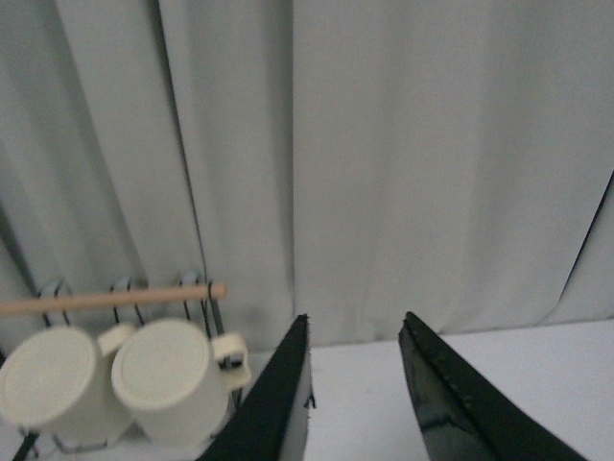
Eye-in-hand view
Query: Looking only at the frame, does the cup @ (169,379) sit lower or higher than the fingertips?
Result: lower
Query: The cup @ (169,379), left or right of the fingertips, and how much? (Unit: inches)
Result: 4.2 inches to the left
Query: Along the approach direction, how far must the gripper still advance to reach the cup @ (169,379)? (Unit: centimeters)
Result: 10.6 centimeters
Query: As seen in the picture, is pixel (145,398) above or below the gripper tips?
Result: below
